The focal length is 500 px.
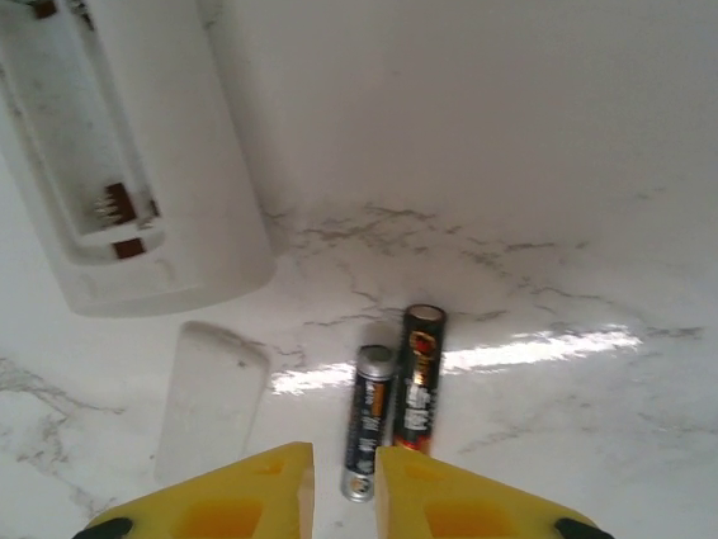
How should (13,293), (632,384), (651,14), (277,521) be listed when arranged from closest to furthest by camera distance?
(277,521) → (651,14) → (632,384) → (13,293)

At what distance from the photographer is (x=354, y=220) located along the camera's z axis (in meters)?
0.11

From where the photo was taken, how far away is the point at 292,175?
11.1 centimetres

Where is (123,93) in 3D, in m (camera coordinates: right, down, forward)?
(-0.043, -0.032, 0.090)

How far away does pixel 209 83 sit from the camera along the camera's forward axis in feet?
0.33

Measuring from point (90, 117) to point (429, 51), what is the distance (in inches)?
2.85

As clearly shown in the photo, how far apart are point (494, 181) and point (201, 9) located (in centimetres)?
7.0

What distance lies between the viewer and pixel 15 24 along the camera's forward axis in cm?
9.3

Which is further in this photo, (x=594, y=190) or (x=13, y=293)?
(x=13, y=293)

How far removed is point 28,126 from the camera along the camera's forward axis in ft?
0.32

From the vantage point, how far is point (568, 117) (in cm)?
9.7

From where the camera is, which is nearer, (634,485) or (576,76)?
(576,76)

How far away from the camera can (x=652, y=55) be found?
0.09 metres

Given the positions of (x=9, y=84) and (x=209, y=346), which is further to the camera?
(x=209, y=346)

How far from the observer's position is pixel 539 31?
0.304ft

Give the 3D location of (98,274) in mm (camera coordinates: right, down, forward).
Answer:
(-55, 1, 103)

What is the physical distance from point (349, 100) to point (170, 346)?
0.08m

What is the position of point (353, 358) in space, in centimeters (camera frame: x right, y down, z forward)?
(-0.1, 2.2, 12.4)

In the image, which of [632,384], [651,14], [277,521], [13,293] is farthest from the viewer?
[13,293]

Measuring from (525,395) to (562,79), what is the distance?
0.07m

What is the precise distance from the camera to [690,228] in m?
0.10

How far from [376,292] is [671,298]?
0.204ft

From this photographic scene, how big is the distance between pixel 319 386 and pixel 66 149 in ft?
0.26
